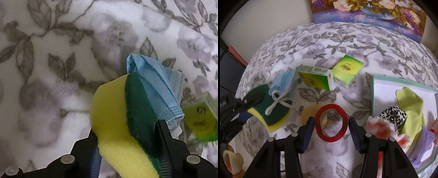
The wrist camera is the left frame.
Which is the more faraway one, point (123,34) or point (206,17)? Point (206,17)
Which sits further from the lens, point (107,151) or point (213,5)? Point (213,5)
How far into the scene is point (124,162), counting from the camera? About 9.3 centimetres
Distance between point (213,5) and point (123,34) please About 25.0 centimetres
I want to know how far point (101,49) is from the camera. About 20.6 centimetres
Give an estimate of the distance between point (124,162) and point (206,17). About 32.1 centimetres
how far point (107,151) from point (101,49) About 13.4 centimetres
